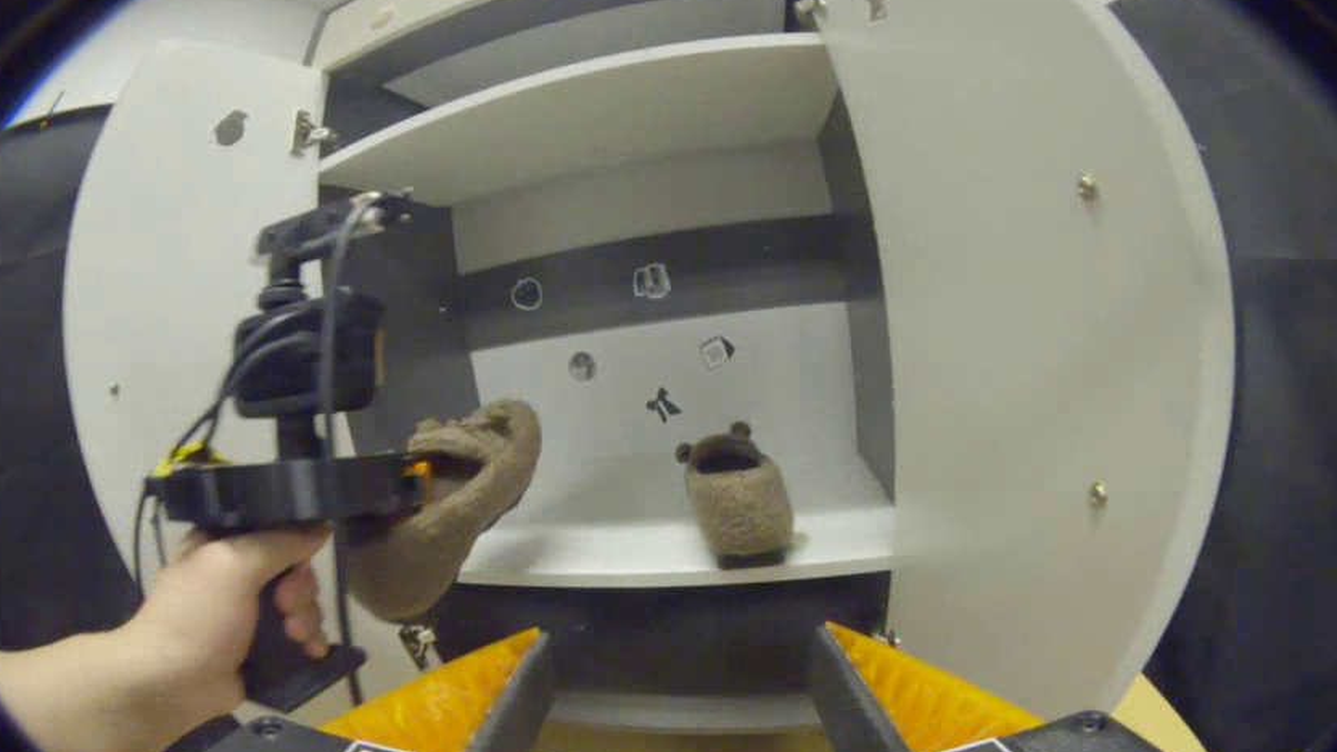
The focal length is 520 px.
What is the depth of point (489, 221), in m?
0.65
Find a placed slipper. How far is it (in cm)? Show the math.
Position in the image: (739, 499)
Edges: (696, 516), (784, 482)
Apparent size = √((784 - 696)² + (516 - 482)²) = 94 px
Actual size ≈ 7.0 cm
Distance = focal length × actual size / apparent size = 520 × 7.0 / 94 = 38.7 cm
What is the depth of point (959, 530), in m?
0.25
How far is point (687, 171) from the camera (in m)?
0.60
